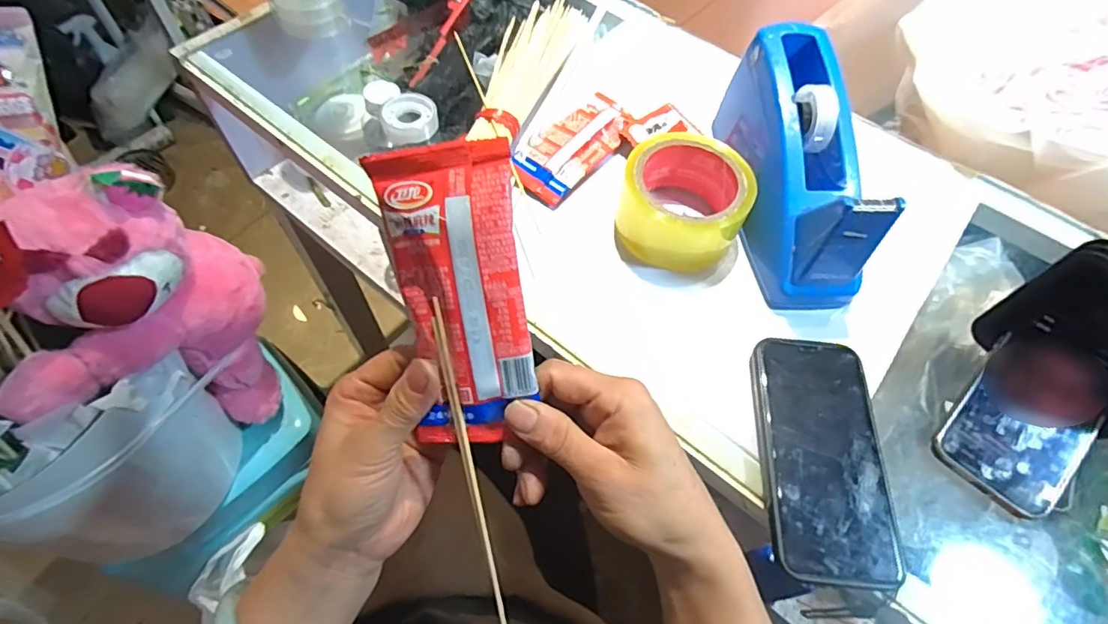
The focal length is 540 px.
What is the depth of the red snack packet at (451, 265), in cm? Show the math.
Edge pixels: (433, 144), (483, 442)
Real size across the view ≈ 13.6 cm
Apparent size = √((483 - 433)² + (442 - 144)²) = 302 px
Distance from the camera = focal length · real size / apparent size = 540 · 13.6 / 302 = 24.3 cm
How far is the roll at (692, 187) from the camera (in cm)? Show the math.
Edge pixels: (617, 203), (754, 202)
Real size across the view ≈ 11.1 cm
Apparent size = √((754 - 617)² + (203 - 202)²) = 137 px
Distance from the camera = focal length · real size / apparent size = 540 · 11.1 / 137 = 43.8 cm
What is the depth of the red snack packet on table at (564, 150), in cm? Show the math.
Edge pixels: (526, 189), (618, 104)
Real size across the view ≈ 11.4 cm
Apparent size = √((618 - 526)² + (189 - 104)²) = 125 px
Distance from the camera = focal length · real size / apparent size = 540 · 11.4 / 125 = 49.2 cm
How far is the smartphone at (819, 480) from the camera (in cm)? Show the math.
Edge pixels: (809, 341), (843, 588)
Real size across the view ≈ 16.5 cm
Apparent size = √((843 - 809)² + (588 - 341)²) = 249 px
Distance from the camera = focal length · real size / apparent size = 540 · 16.5 / 249 = 35.8 cm
